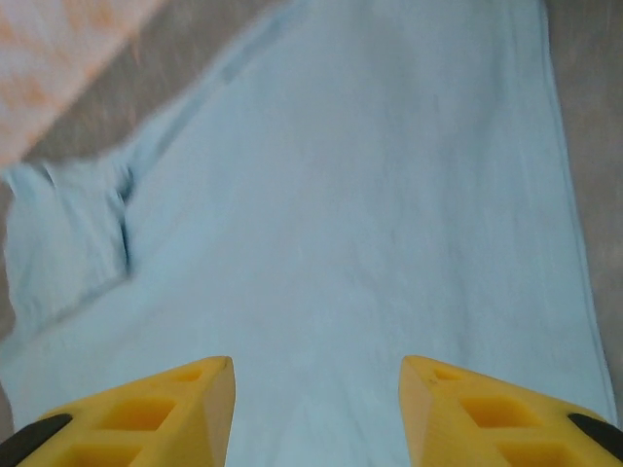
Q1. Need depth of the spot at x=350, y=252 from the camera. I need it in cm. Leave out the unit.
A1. 28.5

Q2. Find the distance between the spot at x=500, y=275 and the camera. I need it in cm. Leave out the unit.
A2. 23.8

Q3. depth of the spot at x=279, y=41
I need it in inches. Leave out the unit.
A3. 12.6

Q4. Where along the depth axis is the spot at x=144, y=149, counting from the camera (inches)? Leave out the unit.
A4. 15.6

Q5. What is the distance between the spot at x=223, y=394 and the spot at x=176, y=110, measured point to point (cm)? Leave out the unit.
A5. 35.0

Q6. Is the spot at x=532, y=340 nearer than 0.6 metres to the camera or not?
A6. Yes

